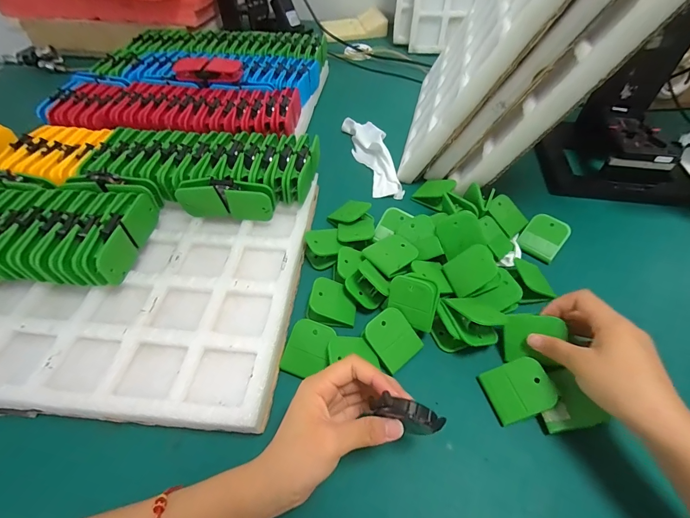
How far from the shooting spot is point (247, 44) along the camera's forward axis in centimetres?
69.7

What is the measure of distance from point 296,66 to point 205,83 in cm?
16.4

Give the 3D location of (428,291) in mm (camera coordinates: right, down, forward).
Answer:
(84, 32, 341)

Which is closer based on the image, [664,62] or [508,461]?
[508,461]

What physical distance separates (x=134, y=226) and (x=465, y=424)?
0.414 meters

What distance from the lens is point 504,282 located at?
0.371 metres

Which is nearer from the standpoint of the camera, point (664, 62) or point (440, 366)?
point (440, 366)

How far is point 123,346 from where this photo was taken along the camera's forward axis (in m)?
0.332

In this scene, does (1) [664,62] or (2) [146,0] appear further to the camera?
(2) [146,0]

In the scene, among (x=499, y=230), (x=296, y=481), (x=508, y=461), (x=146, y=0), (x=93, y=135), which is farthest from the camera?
(x=146, y=0)

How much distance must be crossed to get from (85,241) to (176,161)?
14.9cm

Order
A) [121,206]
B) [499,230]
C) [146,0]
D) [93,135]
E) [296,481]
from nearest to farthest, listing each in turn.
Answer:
[296,481], [121,206], [499,230], [93,135], [146,0]

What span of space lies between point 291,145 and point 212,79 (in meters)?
0.250

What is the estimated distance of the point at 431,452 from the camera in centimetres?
30.0

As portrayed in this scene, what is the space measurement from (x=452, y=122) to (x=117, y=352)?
0.464 metres

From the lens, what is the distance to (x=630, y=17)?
11.76 inches

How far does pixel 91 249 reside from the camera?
1.157 ft

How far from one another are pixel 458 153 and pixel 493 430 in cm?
35.3

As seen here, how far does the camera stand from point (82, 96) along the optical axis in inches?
22.16

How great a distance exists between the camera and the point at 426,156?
486mm

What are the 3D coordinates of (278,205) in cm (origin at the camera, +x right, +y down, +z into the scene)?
(-8.9, -7.2, 45.8)

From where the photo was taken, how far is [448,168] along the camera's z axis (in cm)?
50.4

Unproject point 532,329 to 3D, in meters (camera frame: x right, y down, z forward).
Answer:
(0.183, 0.069, 0.331)
